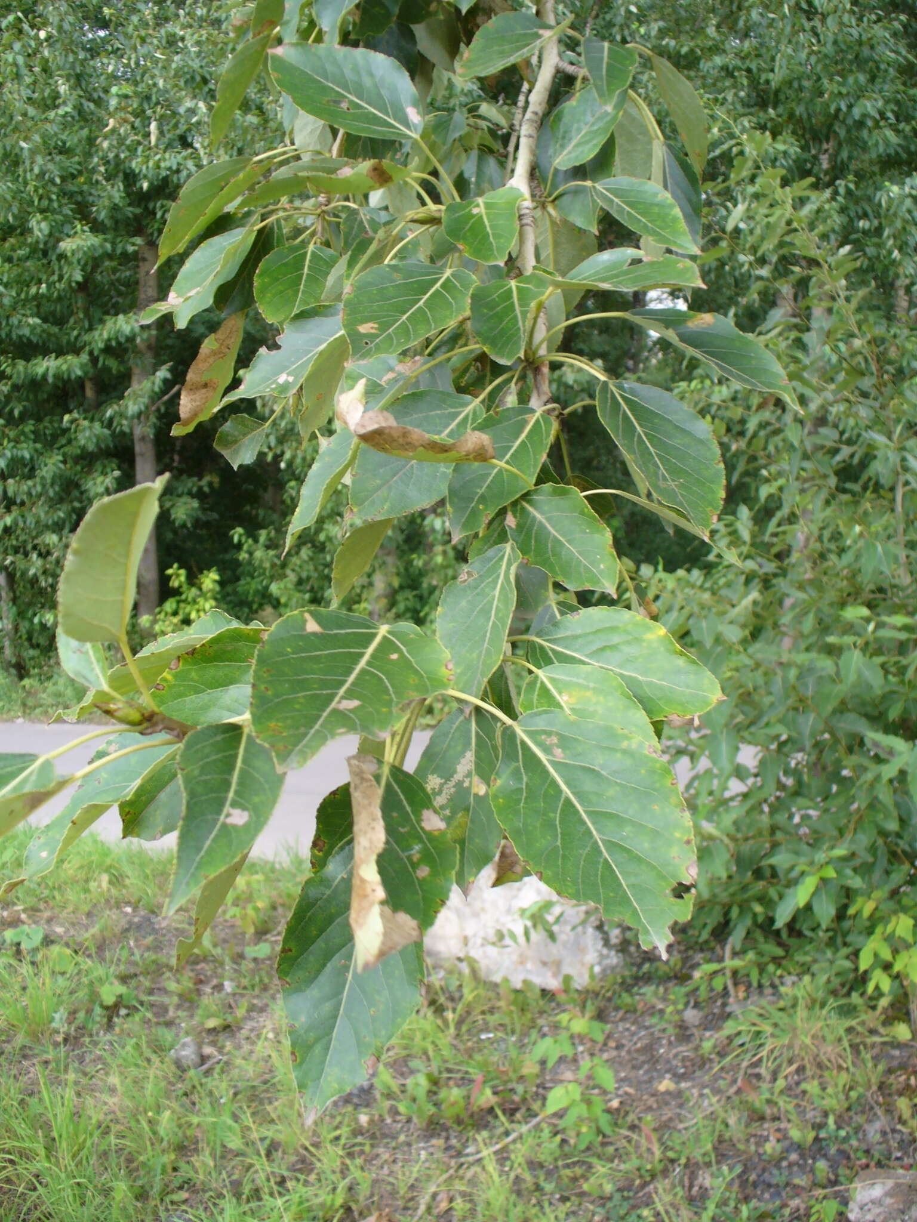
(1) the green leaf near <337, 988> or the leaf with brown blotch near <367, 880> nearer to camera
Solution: The leaf with brown blotch, it seems.
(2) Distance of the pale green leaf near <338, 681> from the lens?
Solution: Close to 63.5 centimetres.
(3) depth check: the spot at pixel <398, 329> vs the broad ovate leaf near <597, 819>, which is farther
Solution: The spot at pixel <398, 329>.
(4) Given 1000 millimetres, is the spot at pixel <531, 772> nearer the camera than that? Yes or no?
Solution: yes
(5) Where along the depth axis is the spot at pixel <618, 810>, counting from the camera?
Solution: 68.5 centimetres, roughly.
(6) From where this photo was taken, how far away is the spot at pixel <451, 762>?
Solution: About 81.9 centimetres from the camera.
